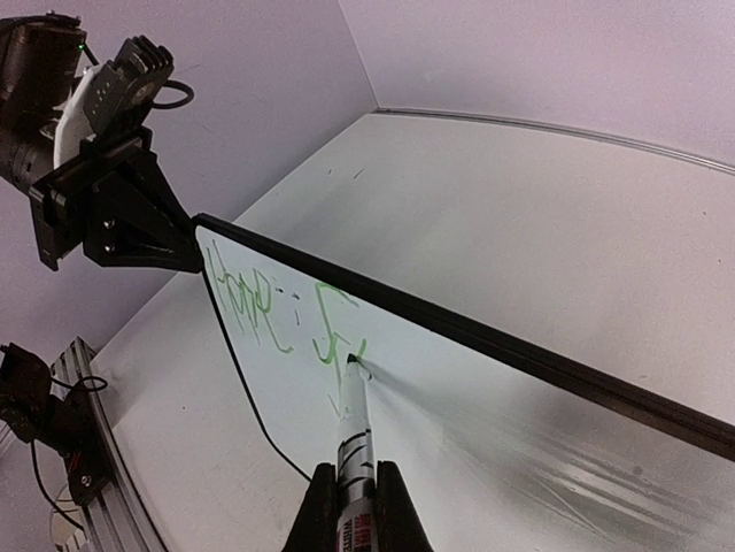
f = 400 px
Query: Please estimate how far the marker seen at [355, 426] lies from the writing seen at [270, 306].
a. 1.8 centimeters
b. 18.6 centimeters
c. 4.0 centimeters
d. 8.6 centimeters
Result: d. 8.6 centimeters
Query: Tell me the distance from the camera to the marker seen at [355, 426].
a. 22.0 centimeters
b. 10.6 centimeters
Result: b. 10.6 centimeters
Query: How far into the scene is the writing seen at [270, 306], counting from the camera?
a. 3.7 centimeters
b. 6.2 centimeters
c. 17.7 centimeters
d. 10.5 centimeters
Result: c. 17.7 centimeters
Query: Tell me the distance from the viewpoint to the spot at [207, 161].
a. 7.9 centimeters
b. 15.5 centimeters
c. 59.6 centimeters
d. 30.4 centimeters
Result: c. 59.6 centimeters
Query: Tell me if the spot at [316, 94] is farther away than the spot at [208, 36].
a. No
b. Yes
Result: b. Yes
